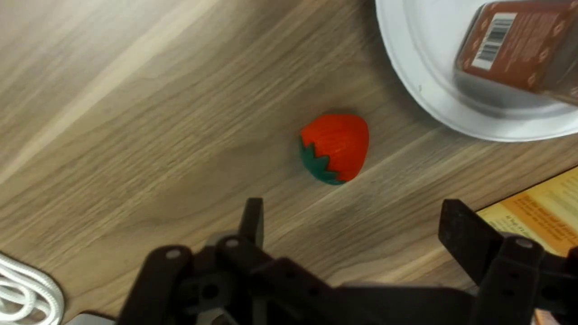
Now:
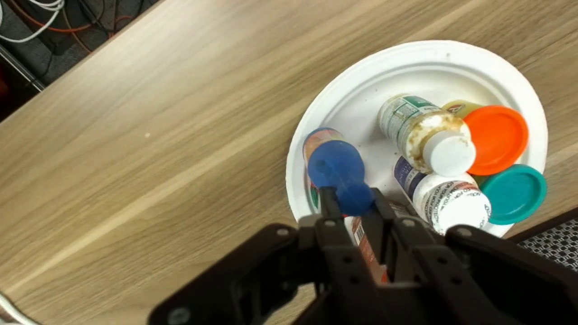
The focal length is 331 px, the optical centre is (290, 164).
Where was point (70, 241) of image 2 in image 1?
[40, 124]
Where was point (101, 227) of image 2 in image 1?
[84, 97]
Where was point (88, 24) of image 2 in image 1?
out of view
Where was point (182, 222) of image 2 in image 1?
[206, 79]
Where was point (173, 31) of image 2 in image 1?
out of view
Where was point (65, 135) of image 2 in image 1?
out of view
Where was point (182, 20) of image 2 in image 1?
out of view
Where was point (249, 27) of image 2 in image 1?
out of view
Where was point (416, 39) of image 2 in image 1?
out of view
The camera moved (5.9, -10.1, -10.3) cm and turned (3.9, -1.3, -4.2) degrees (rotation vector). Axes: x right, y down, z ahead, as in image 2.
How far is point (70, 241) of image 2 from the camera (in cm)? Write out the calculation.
Same point in image 1: (40, 124)
Lens distortion: small
Corrected for the turn = (40, 124) rotated by (-3.9, 1.3, 4.2) degrees = (56, 130)
Parallax in y = 130 - 241 = -111 px
Pixels from centre = 130 - 164 = -34 px
Depth = (focal length · move down - pixels from centre · move ahead) / parallax = (331 · (-10.1) - (-34) · (-10.3)) / (-111) = (-3343.1 - 350.2) / (-111) = -3693.3 / (-111) = 33.3 cm
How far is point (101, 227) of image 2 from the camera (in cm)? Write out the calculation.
Same point in image 1: (84, 97)
Lens distortion: small
Corrected for the turn = (84, 97) rotated by (-3.9, 1.3, 4.2) degrees = (101, 107)
Parallax in y = 107 - 227 = -120 px
Pixels from centre = 107 - 164 = -57 px
Depth = (focal length · move down - pixels from centre · move ahead) / parallax = (331 · (-10.1) - (-57) · (-10.3)) / (-120) = (-3343.1 - 587.1) / (-120) = -3930.2 / (-120) = 32.8 cm
